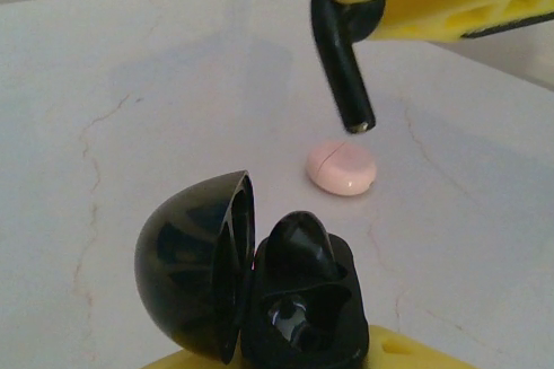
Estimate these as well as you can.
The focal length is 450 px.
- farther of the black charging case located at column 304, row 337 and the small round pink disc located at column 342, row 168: small round pink disc
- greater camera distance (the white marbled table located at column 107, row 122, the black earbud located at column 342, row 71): white marbled table
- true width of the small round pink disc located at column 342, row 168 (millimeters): 49
